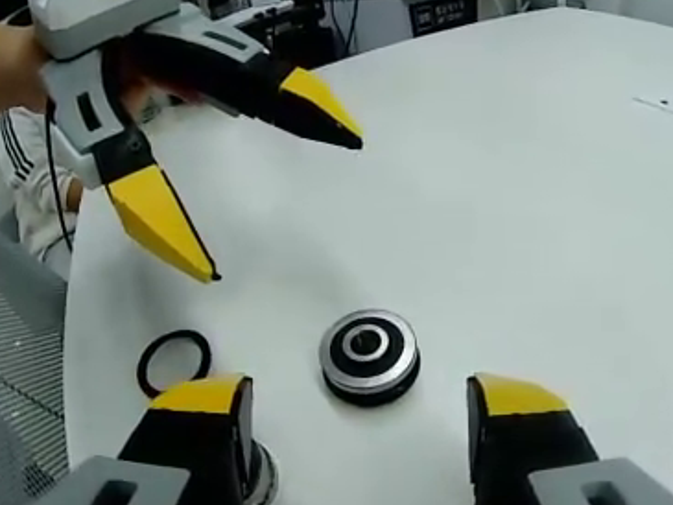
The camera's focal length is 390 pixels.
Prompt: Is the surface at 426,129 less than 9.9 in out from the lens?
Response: no

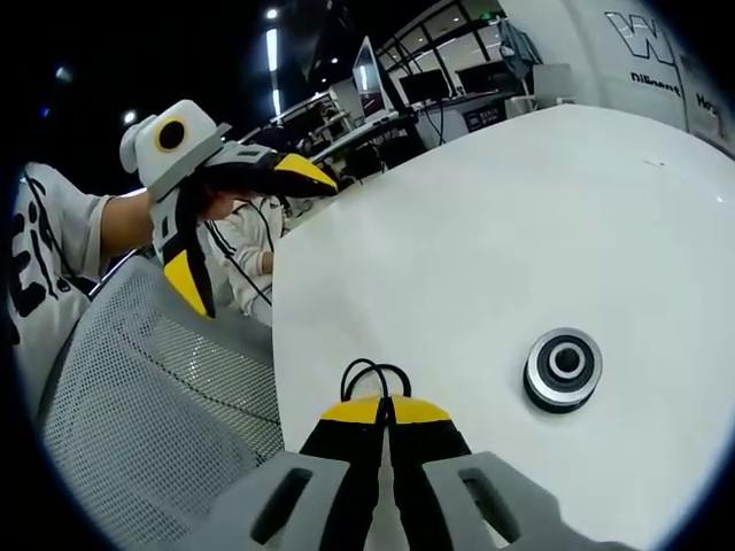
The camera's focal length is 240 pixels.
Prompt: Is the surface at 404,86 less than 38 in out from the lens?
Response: no

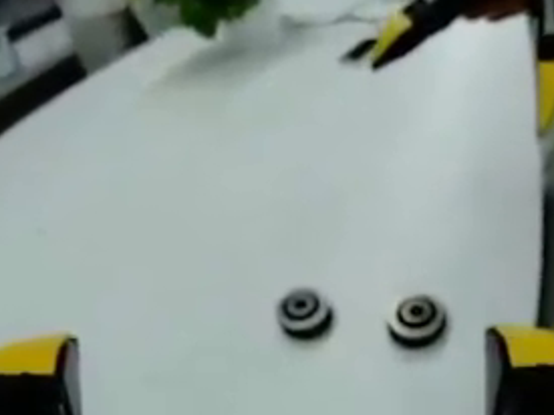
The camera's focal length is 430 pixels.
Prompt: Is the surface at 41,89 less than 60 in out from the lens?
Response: no

